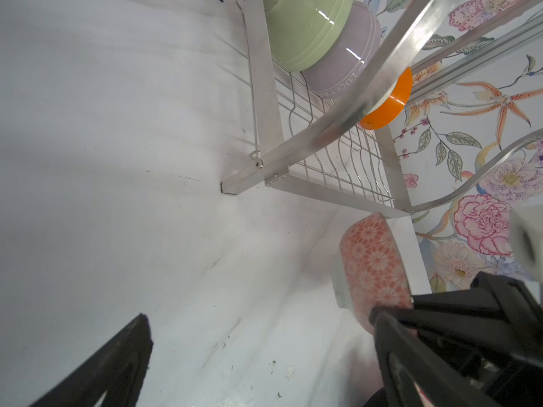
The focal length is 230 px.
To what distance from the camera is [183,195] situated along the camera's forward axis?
19.4 centimetres

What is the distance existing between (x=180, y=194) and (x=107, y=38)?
0.13 m

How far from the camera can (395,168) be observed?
0.47m

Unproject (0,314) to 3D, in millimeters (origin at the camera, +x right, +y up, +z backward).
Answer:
(-135, -52, -110)

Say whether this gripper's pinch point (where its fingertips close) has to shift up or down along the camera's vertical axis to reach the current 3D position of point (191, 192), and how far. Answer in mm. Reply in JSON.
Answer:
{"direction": "up", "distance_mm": 58}

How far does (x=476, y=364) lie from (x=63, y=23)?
1.201 feet

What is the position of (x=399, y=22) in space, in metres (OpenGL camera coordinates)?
(0.066, 0.087, -0.117)

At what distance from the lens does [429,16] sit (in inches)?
4.51

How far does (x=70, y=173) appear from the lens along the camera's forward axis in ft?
0.47

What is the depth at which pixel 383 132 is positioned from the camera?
0.49 meters

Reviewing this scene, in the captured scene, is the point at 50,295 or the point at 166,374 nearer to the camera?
the point at 50,295

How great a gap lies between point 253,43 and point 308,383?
339 millimetres

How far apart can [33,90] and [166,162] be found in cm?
8.9

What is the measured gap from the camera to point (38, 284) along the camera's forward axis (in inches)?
4.78

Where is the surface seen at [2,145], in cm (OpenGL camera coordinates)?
(-15.3, 3.1, -12.3)

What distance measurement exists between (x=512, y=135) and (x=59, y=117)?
90.8 centimetres

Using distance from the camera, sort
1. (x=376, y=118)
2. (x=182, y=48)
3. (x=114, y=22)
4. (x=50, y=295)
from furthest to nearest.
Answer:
(x=376, y=118) → (x=182, y=48) → (x=114, y=22) → (x=50, y=295)

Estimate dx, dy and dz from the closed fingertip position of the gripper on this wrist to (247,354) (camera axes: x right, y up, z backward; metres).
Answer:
(-0.017, -0.074, -0.106)

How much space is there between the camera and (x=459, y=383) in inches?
2.51

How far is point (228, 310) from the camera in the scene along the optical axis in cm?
19.9

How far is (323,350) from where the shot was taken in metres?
0.27

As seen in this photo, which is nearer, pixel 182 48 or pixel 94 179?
pixel 94 179

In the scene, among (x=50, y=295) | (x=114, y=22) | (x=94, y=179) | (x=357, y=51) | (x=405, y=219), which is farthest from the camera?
(x=405, y=219)

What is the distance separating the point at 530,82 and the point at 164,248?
2.998 feet

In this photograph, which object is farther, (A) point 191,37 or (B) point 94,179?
(A) point 191,37

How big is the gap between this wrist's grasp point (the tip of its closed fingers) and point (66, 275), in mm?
121

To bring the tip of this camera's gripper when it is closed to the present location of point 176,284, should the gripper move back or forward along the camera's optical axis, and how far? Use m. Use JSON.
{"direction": "forward", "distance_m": 0.078}
